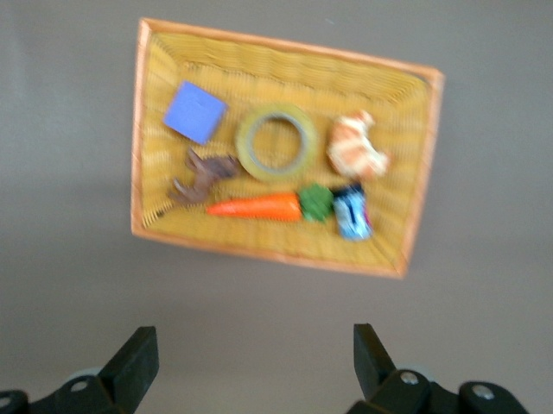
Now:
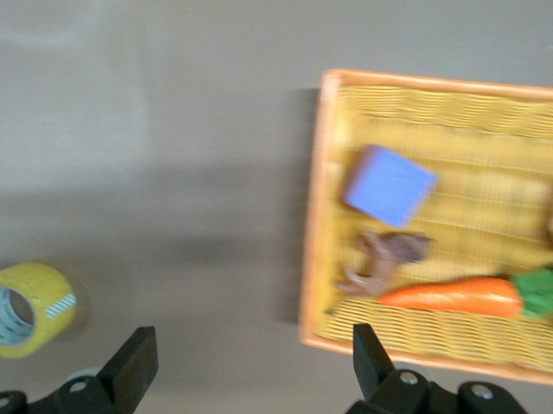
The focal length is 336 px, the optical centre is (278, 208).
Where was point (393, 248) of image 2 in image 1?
[207, 164]
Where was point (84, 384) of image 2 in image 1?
on the gripper
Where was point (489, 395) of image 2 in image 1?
on the gripper
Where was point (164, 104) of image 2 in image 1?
[33, 46]
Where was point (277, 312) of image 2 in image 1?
[129, 222]
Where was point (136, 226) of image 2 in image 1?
[11, 147]
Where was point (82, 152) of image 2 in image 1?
out of view
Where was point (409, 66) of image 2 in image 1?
[225, 28]
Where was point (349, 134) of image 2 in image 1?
[175, 77]
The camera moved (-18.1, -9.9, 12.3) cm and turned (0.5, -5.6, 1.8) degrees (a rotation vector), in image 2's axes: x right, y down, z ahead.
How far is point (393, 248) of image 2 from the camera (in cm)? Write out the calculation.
In image 1: (207, 164)
Lens distortion: small
Corrected for the turn = (207, 164) rotated by (-0.5, 5.6, -1.8) degrees = (239, 169)
Shift in x = 239 − 393 = -154 px
Pixels from centre = 239 − 278 = -39 px
Depth = (focal length × move right − pixels from centre × move ahead) / shift = (336 × (-18.1) − (-39) × 12.3) / (-154) = (-6081.6 − (-479.7)) / (-154) = -5601.9 / (-154) = 36.4 cm
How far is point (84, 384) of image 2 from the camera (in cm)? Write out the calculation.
In image 1: it moves with the camera, so can't triangulate
Depth by eye ≈ 10.4 cm
